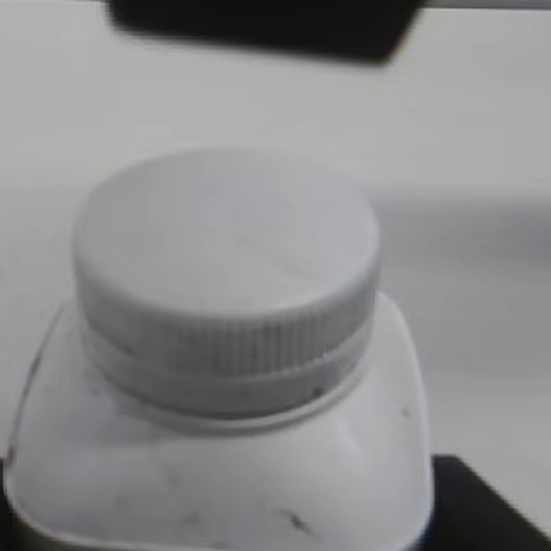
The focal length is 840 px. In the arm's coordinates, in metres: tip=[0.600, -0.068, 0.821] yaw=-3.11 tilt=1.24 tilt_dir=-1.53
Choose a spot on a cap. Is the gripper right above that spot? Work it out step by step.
Cap: pixel (228, 260)
Where the gripper would land: (214, 496)
Error right in the image: about 0.002 m
Error up in the image: about 0.002 m
Image right, in the arm's axes = (cos(yaw), sin(yaw)) = (cos(-3.11), sin(-3.11)) = (-1.000, -0.032)
Image up, in the arm's axes = (-sin(yaw), cos(yaw)) = (0.032, -1.000)
Move = error right * image right + error up * image up = 0.002 * (-1.000, -0.032) + 0.002 * (0.032, -1.000) = (-0.002, -0.002) m
New position = tip + move = (0.600, -0.068) + (-0.002, -0.002) = (0.598, -0.070) m
Length of the move = sqrt((-0.002)^2 + (-0.002)^2) = 0.003 m
Lined up (within 0.02 m)? 0.003 < 0.02, so yes
